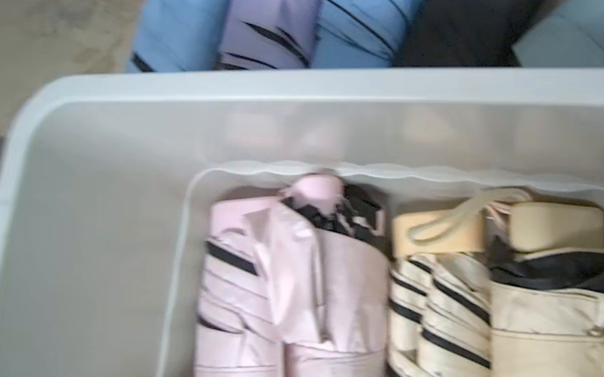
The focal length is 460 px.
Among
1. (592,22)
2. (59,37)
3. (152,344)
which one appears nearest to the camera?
(592,22)

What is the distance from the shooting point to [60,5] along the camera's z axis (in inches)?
17.82

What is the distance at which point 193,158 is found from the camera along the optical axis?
0.906 feet

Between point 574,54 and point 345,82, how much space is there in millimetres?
154

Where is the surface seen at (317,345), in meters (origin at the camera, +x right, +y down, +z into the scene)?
(0.010, 0.073, 0.236)

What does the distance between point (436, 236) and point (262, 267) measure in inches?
3.87

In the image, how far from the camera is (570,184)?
0.725 feet

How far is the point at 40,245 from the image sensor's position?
22.5 centimetres

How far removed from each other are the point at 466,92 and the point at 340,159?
4.29 inches

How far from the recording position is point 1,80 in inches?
18.29

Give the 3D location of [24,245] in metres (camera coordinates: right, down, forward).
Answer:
(-0.116, 0.022, 0.220)

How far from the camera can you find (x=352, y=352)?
23.5 centimetres

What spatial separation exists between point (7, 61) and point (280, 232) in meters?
0.360

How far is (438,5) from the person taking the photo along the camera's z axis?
278 millimetres

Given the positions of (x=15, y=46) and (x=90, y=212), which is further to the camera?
(x=15, y=46)

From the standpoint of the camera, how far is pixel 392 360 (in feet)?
0.806

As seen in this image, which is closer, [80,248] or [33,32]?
[80,248]

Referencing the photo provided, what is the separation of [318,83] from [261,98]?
23mm

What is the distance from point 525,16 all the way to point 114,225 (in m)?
0.254

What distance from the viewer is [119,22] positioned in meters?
0.421

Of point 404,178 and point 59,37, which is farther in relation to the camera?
point 59,37

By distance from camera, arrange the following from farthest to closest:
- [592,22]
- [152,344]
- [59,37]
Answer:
[59,37], [152,344], [592,22]

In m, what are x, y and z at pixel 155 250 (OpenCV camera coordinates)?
(-0.080, 0.033, 0.283)
